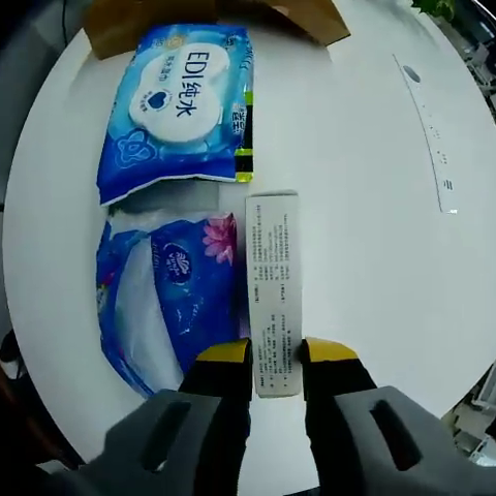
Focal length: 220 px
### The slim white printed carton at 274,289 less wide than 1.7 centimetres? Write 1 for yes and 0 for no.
0

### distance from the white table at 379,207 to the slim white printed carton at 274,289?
15.1 centimetres

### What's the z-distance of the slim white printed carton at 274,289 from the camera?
11.1 centimetres

